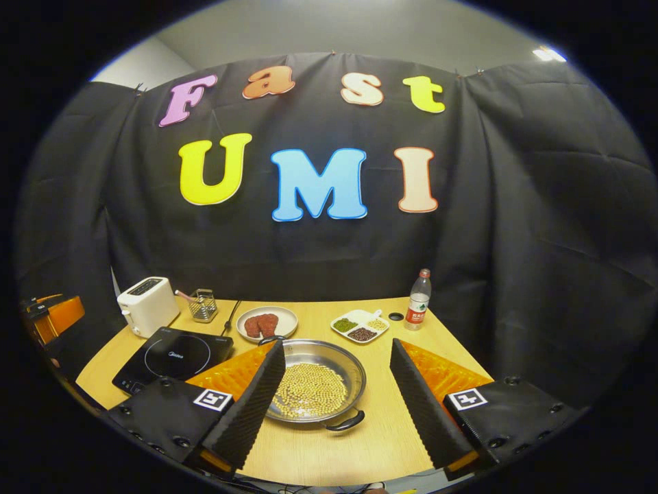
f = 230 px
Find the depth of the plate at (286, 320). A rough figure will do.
70 cm
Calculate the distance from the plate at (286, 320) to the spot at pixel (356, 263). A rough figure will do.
37 cm
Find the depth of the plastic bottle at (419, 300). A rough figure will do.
60 cm
